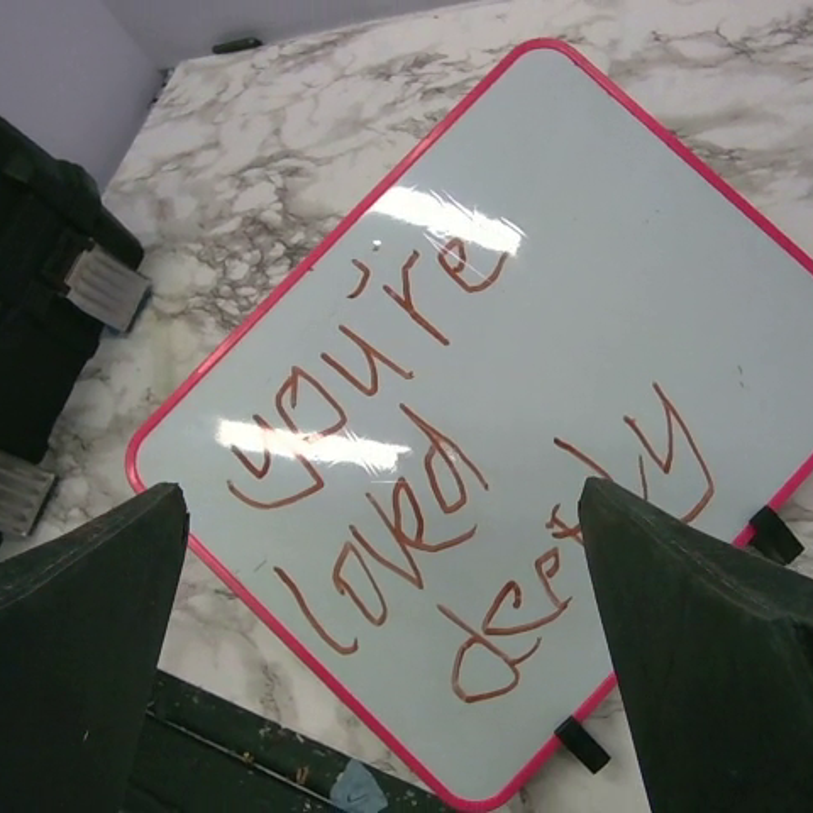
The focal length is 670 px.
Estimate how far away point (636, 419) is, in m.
0.359
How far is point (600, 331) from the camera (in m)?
0.363
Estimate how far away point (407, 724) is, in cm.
35.0
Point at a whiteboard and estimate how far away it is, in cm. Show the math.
Pixel: (549, 305)
Opposite edges: (291, 647), (726, 188)
Apparent size = √((726 − 291)² + (647 − 188)²) = 632 px
Real size ≈ 34.6 cm
Depth = focal length × real size / apparent size = 670 × 34.6 / 632 = 36.7 cm
